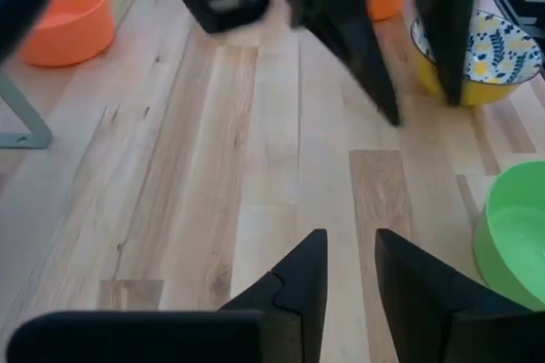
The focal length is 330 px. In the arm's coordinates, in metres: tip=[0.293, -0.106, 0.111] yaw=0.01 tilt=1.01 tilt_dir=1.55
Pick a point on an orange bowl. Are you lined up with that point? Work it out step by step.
Orange bowl: at (72, 34)
Going straight down, the gripper lands at: (333, 338)
Error right in the image ≈ -0.236 m
Error up in the image ≈ 0.244 m
Image right, in the arm's axes = (cos(yaw), sin(yaw)) = (cos(0.01), sin(0.01)) = (1.000, 0.010)
Image up, in the arm's axes = (-sin(yaw), cos(yaw)) = (-0.010, 1.000)
Move = error right × image right + error up × image up = -0.236 × (1.000, 0.010) + 0.244 × (-0.010, 1.000) = (-0.238, 0.242) m
Goal = tip + move = (0.293, -0.106) + (-0.238, 0.242) = (0.055, 0.136) m
Length of the move = √((-0.238)² + 0.242²) = 0.339 m
Lined up (within 0.02 m)? 0.339 ≥ 0.02, so no
